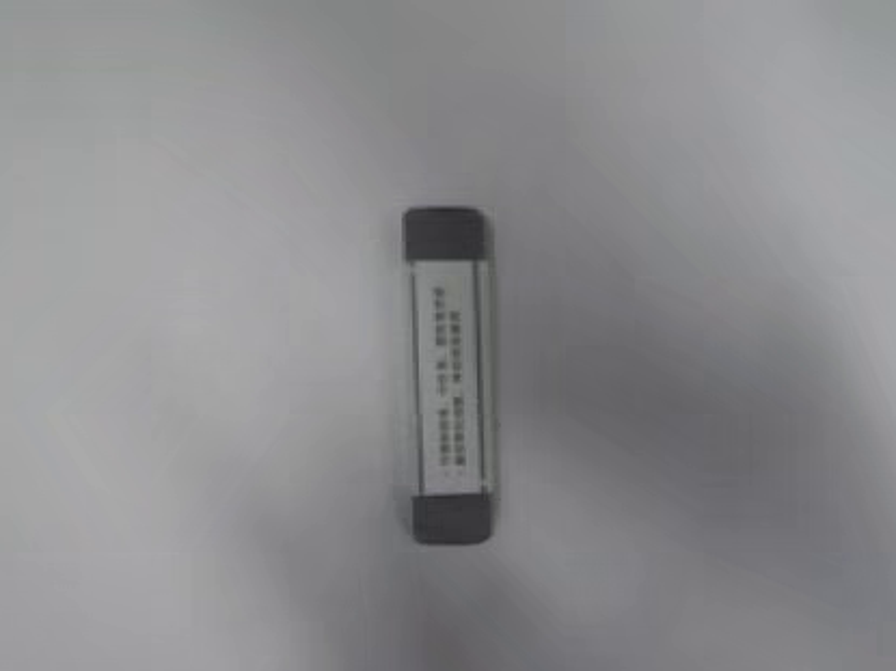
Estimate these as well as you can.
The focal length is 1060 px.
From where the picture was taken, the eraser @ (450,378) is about 0.199 metres away.
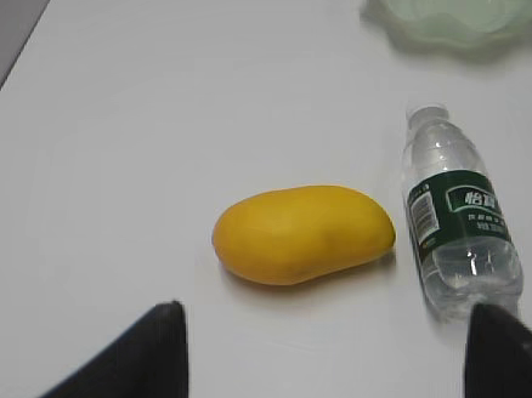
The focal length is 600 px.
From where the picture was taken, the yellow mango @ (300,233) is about 0.370 metres away.
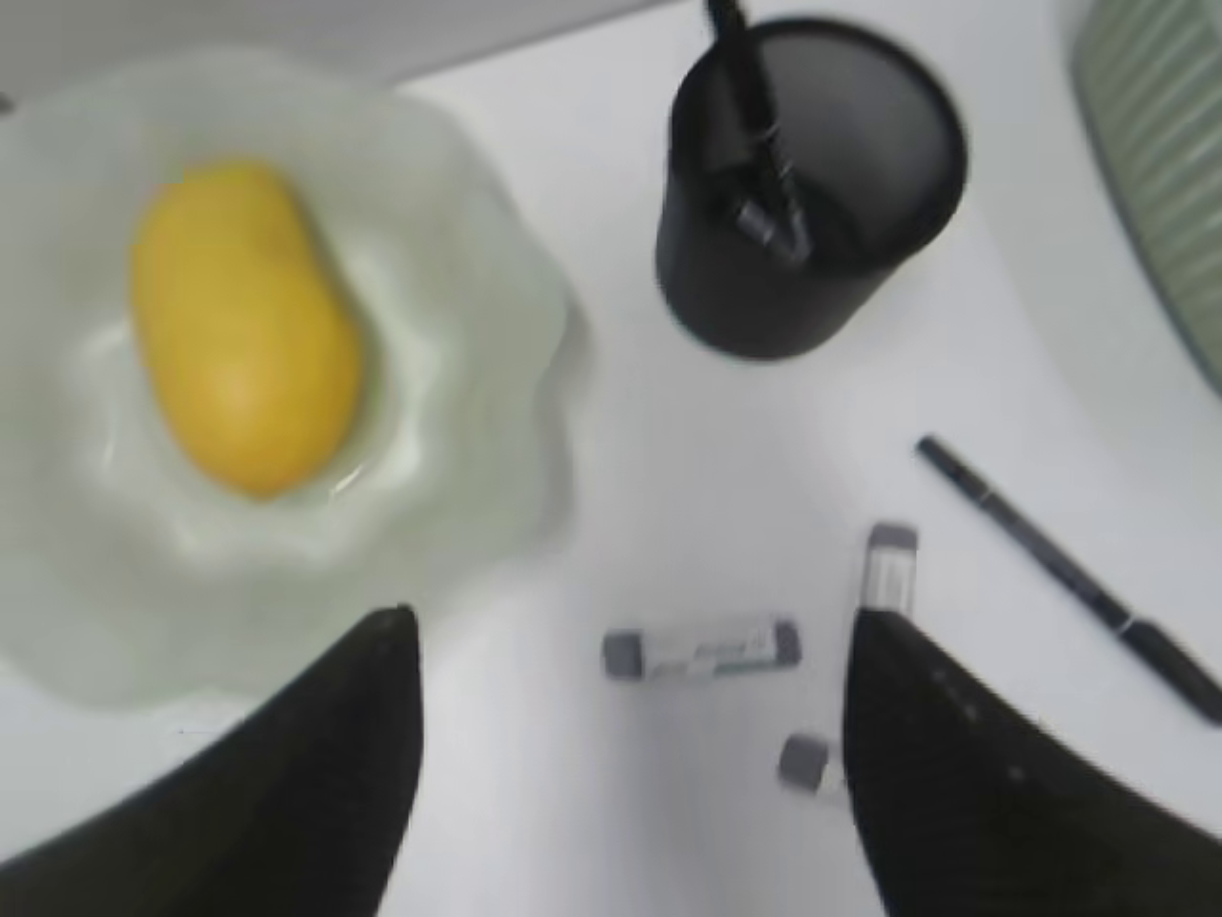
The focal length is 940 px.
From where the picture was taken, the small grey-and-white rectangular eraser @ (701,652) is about 0.318 metres away.
